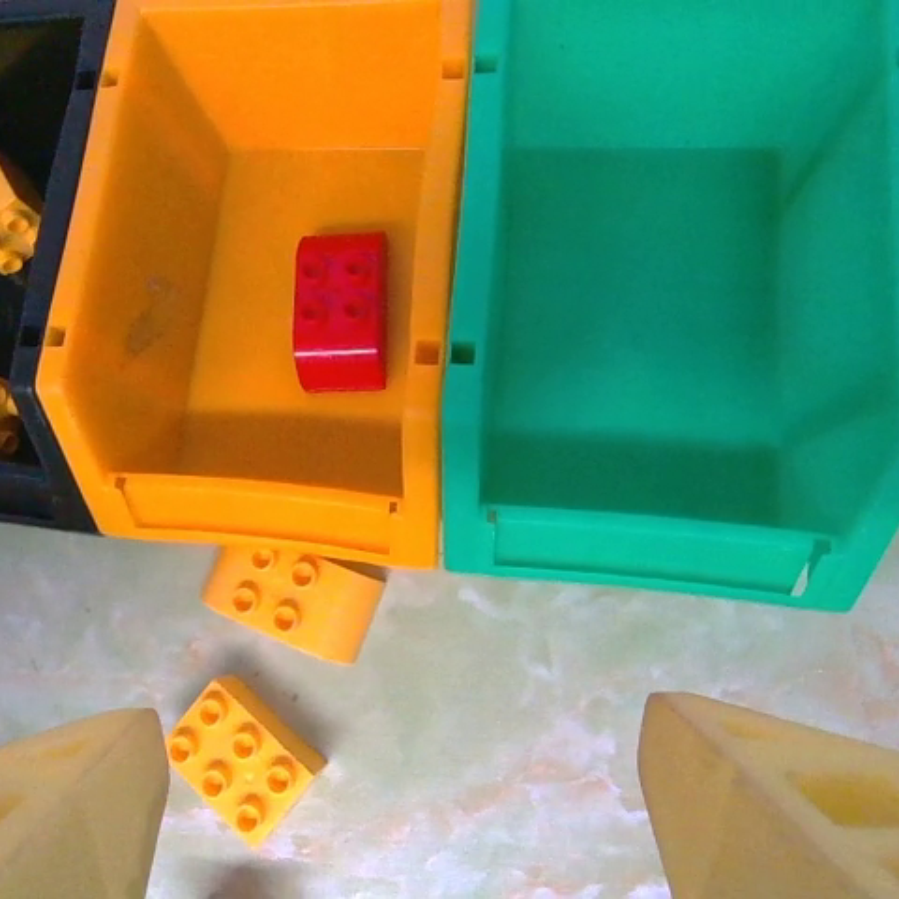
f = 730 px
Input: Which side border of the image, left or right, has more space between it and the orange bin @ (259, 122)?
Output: Right
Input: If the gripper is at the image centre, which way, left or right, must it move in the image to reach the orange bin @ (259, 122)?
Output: Left
